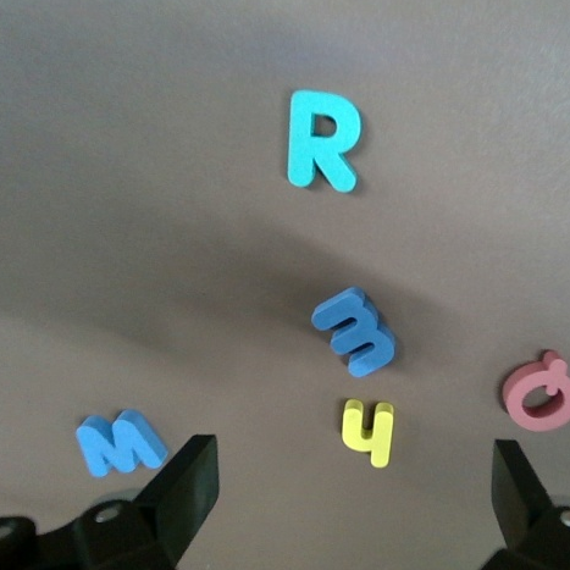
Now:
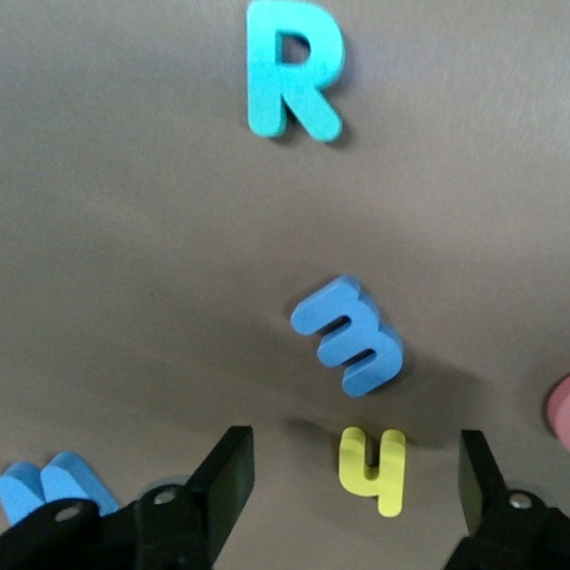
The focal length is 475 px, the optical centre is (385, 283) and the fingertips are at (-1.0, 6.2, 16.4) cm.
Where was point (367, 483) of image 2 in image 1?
[363, 441]
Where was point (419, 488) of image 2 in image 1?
[402, 447]
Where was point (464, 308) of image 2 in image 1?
[442, 314]
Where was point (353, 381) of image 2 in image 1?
[356, 365]
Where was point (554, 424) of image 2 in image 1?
[506, 402]
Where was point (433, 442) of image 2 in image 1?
[415, 410]
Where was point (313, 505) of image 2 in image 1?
[319, 456]
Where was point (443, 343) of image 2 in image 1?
[425, 339]
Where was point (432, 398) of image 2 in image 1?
[415, 379]
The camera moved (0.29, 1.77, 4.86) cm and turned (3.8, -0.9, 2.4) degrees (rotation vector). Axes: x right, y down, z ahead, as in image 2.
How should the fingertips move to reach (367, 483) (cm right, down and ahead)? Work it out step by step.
Match in image 1: (363, 441)
Lens distortion: small
Without the rotation = (363, 441) rotated by (-3.8, 0.9, -2.4) degrees = (377, 477)
Parallax in x = 377 - 367 = 10 px
Pixels from centre = 377 - 385 = -8 px
Depth = (focal length * move right - pixels from centre * move ahead) / parallax = (475 * 0.29 - (-8) * 4.86) / 10 = (137.75 - (-38.88)) / 10 = 176.63 / 10 = 17.7 cm
Right of the camera = (x - centre x) * depth / focal length = (367 - 385) * 17.7 / 475 = -0.7 cm
Down from the camera = (y - centre y) * depth / focal length = (483 - 283) * 17.7 / 475 = 7.5 cm
From the fingertips = (right, down, depth) - fingertips = (-0.7, 7.5, 17.7) - (-1.0, 6.2, 16.4) = (0.3, 1.3, 1.3) cm
Between the fingers? maybe
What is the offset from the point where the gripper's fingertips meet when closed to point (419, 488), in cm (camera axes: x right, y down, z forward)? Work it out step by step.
Match in image 1: (402, 447)
Lens distortion: small
Without the rotation = (402, 447) rotated by (-3.8, 0.9, -2.4) degrees = (418, 482)
Parallax in y = 482 - 488 = -6 px, too small to triangulate
Estimated depth ≈ 17.8 cm
Right of the camera = (x - centre x) * depth / focal length = (419 - 385) * 17.8 / 475 = 1.3 cm
Down from the camera = (y - centre y) * depth / focal length = (488 - 283) * 17.8 / 475 = 7.7 cm
From the fingertips = (right, down, depth) - fingertips = (1.3, 7.7, 17.8) - (-1.0, 6.2, 16.4) = (2.3, 1.5, 1.4) cm
Between the fingers? maybe
